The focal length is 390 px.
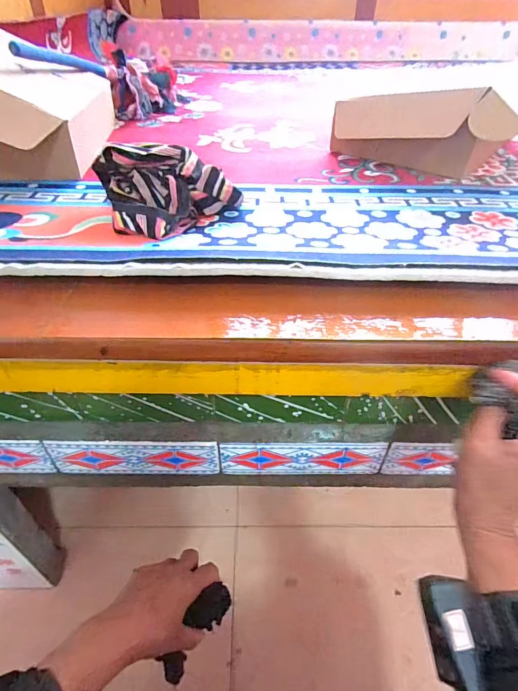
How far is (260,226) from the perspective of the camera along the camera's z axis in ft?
1.625

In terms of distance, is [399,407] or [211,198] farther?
[211,198]

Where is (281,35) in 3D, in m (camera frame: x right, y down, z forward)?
(0.101, -1.419, 1.765)

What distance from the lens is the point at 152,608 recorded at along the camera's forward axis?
1.251ft

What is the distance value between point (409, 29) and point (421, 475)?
2054mm

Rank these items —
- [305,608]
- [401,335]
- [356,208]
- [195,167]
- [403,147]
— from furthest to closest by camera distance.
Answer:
[305,608] > [403,147] > [356,208] > [195,167] > [401,335]

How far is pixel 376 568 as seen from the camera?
762mm

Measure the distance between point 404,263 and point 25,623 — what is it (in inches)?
34.87

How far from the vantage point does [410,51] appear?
1.766m

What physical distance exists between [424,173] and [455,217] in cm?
17.8

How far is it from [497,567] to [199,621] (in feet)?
0.968

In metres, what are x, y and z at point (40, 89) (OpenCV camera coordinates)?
(-0.358, -0.418, 0.631)

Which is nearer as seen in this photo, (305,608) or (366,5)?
(305,608)

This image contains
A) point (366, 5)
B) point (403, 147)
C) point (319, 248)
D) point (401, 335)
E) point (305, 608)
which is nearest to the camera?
point (401, 335)

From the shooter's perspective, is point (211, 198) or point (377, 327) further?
point (211, 198)

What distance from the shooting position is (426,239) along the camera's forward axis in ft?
1.534

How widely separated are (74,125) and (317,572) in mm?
913

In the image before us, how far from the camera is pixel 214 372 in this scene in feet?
1.203

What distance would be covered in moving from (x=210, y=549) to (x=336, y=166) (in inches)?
32.03

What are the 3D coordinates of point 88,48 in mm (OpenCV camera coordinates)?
(-621, -1082, 1407)

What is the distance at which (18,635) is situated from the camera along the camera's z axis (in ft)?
2.280

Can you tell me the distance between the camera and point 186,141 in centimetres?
80.0

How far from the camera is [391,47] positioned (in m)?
1.748
